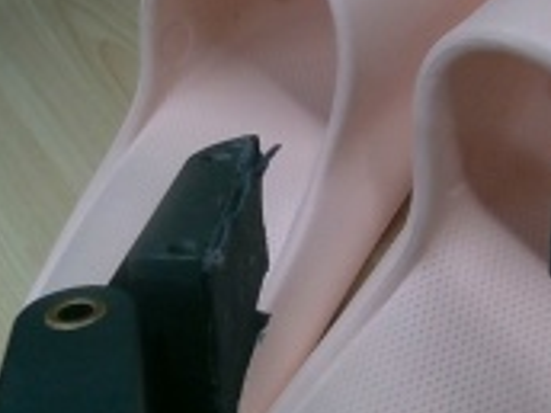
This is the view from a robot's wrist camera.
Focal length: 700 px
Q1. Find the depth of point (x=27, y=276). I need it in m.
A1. 0.264

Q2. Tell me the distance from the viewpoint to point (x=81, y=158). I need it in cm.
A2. 28.0

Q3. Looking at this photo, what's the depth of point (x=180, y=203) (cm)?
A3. 8.6

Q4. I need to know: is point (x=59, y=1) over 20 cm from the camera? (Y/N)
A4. Y

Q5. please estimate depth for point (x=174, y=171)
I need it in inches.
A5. 8.8

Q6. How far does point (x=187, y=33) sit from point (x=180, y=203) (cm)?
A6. 15.6

